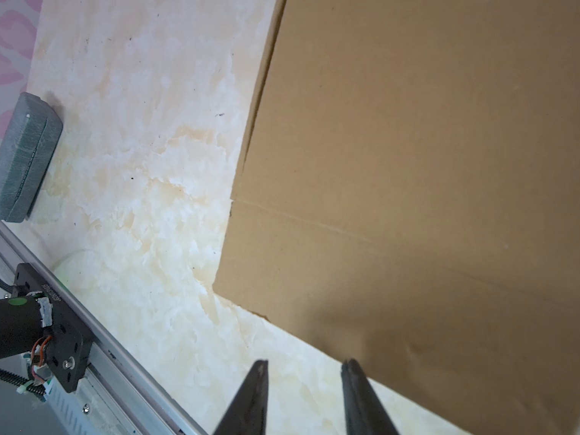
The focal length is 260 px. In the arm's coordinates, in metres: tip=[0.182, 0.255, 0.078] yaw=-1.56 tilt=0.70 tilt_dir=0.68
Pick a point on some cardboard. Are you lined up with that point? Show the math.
Cardboard: pixel (451, 157)
Where the gripper would land if lowered straight down: (323, 353)
Offset right in the picture ≈ 0.052 m
Offset up in the picture ≈ 0.073 m
Picture right, in the arm's axes = (cos(yaw), sin(yaw)) = (cos(-1.56), sin(-1.56)) = (0.011, -1.000)
Picture up, in the arm's axes = (-sin(yaw), cos(yaw)) = (1.000, 0.011)
Move = offset right · picture right + offset up · picture up = 0.052 · (0.011, -1.000) + 0.073 · (1.000, 0.011) = (0.074, -0.051) m
New position = tip + move = (0.182, 0.255) + (0.074, -0.051) = (0.256, 0.204) m
Length of the move = √(0.074² + (-0.051)²) = 0.090 m
Lined up (within 0.02 m)? 0.090 ≥ 0.02, so no
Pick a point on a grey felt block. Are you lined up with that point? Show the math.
Grey felt block: pixel (35, 124)
Where the gripper would land if lowered straight down: (323, 353)
Offset right in the picture ≈ -0.395 m
Offset up in the picture ≈ 0.189 m
Picture right, in the arm's axes = (cos(yaw), sin(yaw)) = (cos(-1.56), sin(-1.56)) = (0.011, -1.000)
Picture up, in the arm's axes = (-sin(yaw), cos(yaw)) = (1.000, 0.011)
Move = offset right · picture right + offset up · picture up = -0.395 · (0.011, -1.000) + 0.189 · (1.000, 0.011) = (0.185, 0.397) m
New position = tip + move = (0.182, 0.255) + (0.185, 0.397) = (0.367, 0.652) m
Length of the move = √(0.185² + 0.397²) = 0.438 m
Lined up (within 0.02 m)? 0.438 ≥ 0.02, so no
